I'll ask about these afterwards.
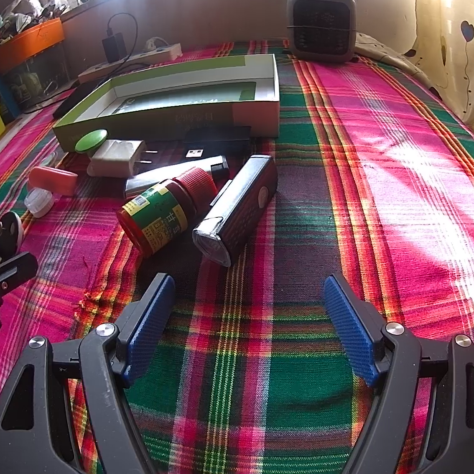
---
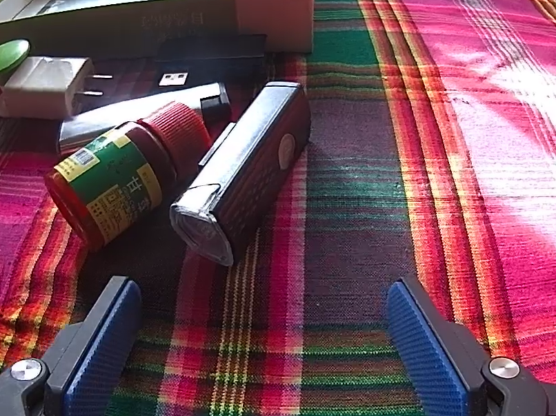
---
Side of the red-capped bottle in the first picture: left.
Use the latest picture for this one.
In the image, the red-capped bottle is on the left.
